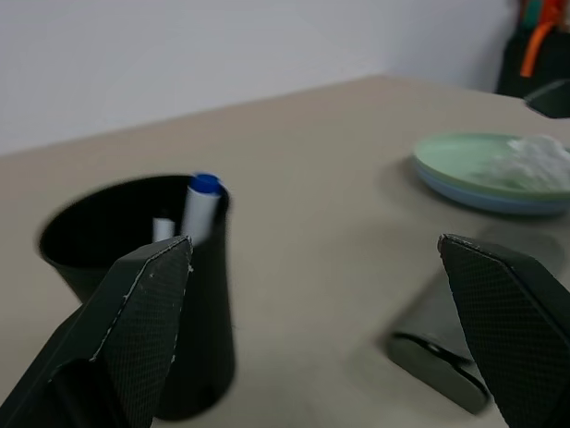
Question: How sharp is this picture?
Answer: The gripper fingers look fairly sharp, but the rest of the scene is blurry.

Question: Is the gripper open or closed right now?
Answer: The gripper is open, with a wide gap between its two fingers.

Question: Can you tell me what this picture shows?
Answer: Two dark gripper fingers reach over a beige tabletop holding a black cup with a blue-capped white object inside, a dark grey blocky object, and stacked green and blue plates with something whitish and crumpled on top.

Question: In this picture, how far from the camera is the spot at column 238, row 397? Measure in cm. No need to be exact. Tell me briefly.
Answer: The spot at column 238, row 397 has a depth from the camera of 21 centimetres.

